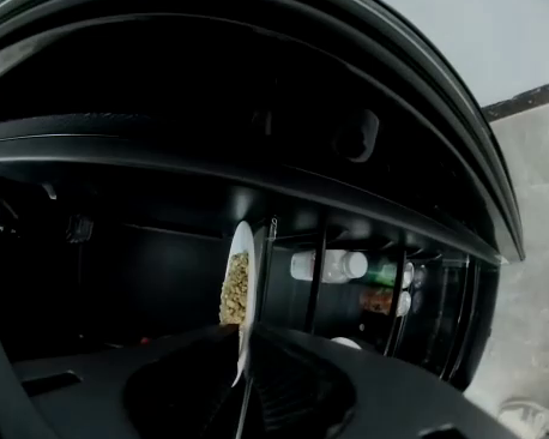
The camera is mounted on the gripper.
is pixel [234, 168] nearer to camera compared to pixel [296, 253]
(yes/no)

yes

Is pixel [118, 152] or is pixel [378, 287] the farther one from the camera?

pixel [378, 287]

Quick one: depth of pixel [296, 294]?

410 millimeters

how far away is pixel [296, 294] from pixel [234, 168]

387 millimeters

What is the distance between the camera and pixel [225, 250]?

367 millimeters

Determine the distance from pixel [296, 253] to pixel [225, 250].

157 millimeters

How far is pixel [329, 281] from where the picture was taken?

311 millimeters

